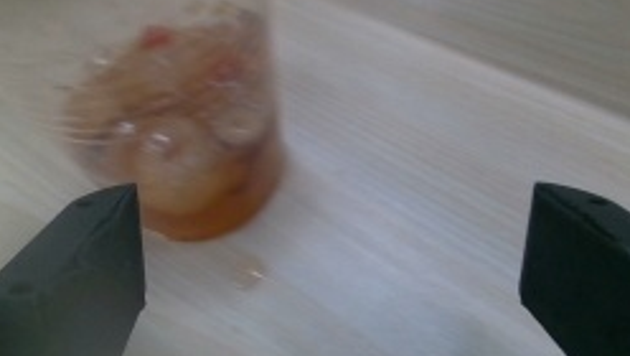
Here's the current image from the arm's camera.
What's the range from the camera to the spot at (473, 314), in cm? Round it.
13cm
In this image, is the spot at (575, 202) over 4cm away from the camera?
yes
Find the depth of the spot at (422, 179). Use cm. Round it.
16cm
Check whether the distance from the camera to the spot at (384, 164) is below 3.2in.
no
